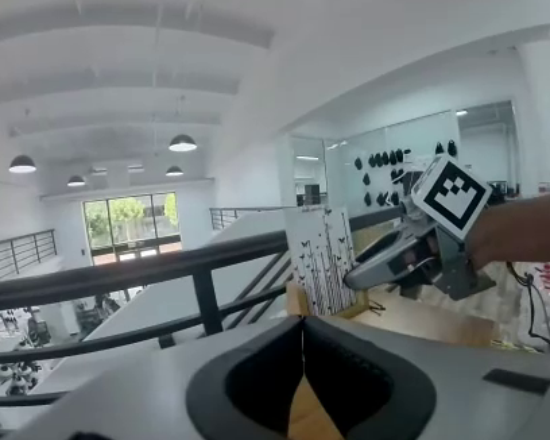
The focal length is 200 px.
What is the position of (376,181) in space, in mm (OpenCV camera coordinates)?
(2015, -772, 3700)

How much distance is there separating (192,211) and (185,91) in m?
3.58

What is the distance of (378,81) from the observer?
63.10 inches

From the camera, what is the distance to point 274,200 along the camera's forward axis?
12.494ft

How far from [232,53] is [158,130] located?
319.8 cm

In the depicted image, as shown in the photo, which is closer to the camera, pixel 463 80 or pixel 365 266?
pixel 365 266

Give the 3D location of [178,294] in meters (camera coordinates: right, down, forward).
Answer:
(-0.988, 0.756, 1.939)

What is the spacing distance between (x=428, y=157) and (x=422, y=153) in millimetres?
120

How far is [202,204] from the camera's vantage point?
6.42m

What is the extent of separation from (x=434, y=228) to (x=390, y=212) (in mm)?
1239

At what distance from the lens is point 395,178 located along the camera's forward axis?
329.5 centimetres

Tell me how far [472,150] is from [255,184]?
6435mm

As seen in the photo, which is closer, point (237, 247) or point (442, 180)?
point (442, 180)

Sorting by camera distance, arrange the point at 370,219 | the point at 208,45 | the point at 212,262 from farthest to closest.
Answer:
1. the point at 208,45
2. the point at 370,219
3. the point at 212,262

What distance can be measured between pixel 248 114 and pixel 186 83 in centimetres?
144.8

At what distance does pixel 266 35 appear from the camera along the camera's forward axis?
2.64m

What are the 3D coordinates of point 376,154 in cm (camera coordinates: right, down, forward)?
(197.8, -129.6, 357.8)

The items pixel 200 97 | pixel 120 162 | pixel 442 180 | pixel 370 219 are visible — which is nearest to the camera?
pixel 442 180

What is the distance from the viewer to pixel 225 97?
14.144 feet

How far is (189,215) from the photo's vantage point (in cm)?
629.4

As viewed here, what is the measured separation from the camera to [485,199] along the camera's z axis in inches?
5.43

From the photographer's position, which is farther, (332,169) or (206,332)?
(332,169)

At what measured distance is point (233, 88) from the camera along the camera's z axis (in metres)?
4.00
